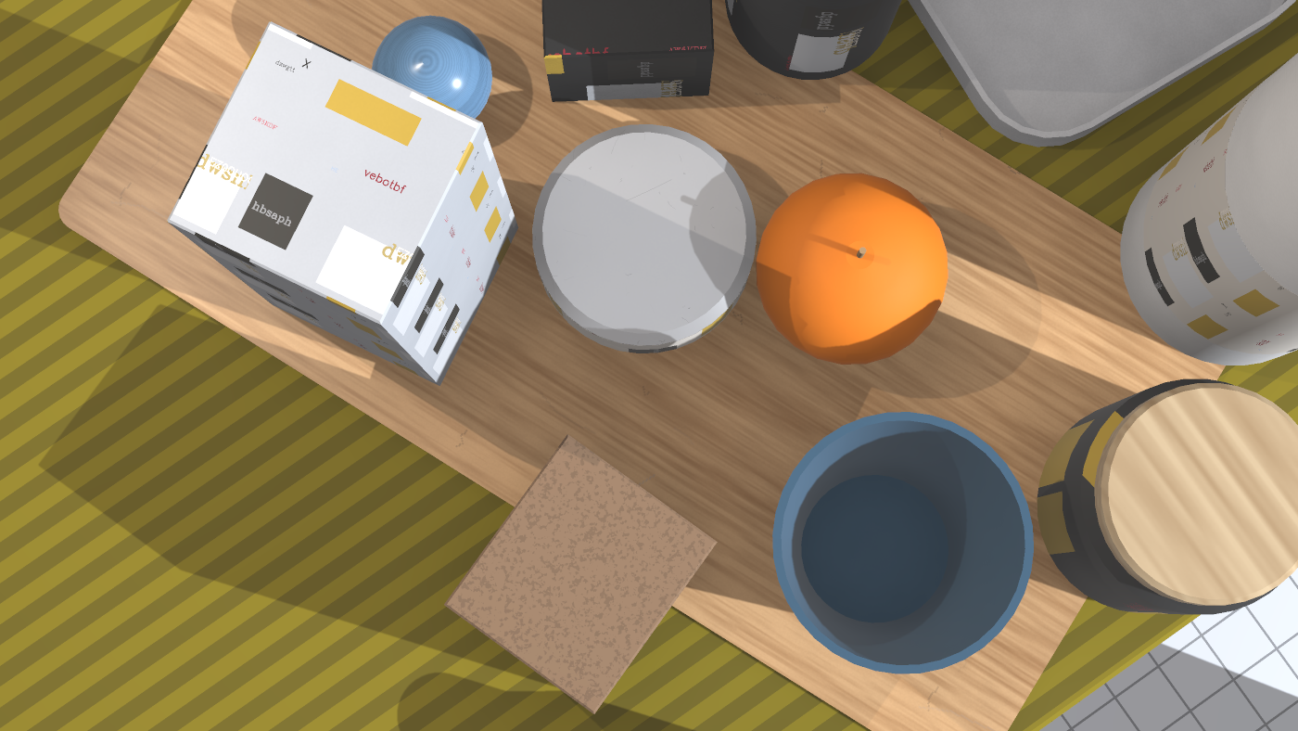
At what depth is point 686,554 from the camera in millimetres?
743

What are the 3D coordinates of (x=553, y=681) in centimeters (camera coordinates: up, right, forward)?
(-10.7, -3.2, 73.8)

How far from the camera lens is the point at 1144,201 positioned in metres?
0.824

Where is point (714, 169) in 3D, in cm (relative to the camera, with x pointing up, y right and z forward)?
(7.4, 2.5, 82.1)

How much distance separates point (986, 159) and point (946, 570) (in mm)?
163

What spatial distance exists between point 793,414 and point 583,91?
5.89 inches

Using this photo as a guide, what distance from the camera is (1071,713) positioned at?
1477mm

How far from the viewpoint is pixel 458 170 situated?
0.664m

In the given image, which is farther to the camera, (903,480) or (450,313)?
(903,480)

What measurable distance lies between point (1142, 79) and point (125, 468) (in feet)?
1.406

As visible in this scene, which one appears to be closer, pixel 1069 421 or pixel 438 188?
pixel 438 188

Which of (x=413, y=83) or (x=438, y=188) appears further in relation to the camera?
(x=413, y=83)

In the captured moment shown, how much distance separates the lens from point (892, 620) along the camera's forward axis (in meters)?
0.834

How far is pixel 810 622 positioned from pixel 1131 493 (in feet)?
0.384

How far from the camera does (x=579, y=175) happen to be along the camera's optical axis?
821 mm

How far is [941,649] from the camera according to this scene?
75.4cm

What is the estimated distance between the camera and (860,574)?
835 mm
